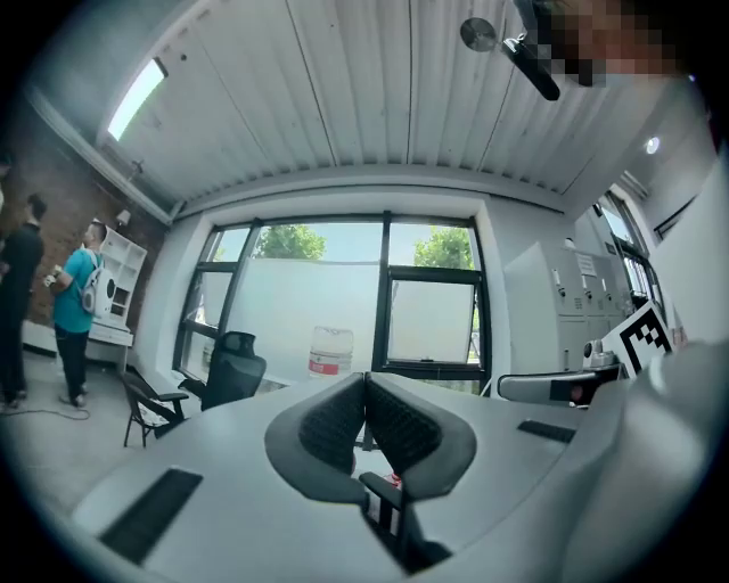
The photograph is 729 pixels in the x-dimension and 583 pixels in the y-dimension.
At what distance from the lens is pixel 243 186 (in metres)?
1.813

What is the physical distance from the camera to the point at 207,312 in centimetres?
190.2

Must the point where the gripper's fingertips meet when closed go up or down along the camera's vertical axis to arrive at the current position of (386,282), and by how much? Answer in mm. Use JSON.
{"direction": "up", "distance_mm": 110}

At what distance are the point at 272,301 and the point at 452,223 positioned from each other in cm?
222.6

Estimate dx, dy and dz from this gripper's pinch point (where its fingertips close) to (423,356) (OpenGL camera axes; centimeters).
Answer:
(54.1, -59.1, -141.9)

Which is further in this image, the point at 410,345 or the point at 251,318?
the point at 251,318

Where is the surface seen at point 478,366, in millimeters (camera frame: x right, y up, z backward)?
(1007, -683, -1295)

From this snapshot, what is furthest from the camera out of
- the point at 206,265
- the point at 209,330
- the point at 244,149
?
the point at 206,265

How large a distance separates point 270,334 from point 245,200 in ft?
5.799

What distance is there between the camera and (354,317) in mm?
1618

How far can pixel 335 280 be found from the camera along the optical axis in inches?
69.33

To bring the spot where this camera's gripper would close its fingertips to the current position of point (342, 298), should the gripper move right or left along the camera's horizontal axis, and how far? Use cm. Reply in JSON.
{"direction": "left", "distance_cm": 23.4}

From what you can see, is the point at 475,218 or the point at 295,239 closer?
the point at 475,218

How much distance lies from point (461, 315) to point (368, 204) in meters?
1.535

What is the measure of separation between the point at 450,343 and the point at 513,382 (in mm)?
1596

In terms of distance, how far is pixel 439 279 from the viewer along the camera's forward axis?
1591 mm

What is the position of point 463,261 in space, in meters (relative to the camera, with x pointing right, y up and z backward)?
(1.045, 0.298, -1.690)

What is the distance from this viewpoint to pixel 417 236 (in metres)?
1.833

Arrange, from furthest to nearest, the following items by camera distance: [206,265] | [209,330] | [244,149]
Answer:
[206,265] > [209,330] > [244,149]

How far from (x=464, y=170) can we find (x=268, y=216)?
8.176 feet

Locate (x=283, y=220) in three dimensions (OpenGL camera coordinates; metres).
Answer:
(-1.097, 0.922, -2.094)

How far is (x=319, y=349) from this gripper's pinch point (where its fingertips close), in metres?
0.889

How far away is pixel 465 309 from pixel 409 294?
592 millimetres

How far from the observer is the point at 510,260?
4.104ft

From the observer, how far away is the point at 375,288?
1.674 meters

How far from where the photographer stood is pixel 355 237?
1.900 meters

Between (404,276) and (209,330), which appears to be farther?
(209,330)
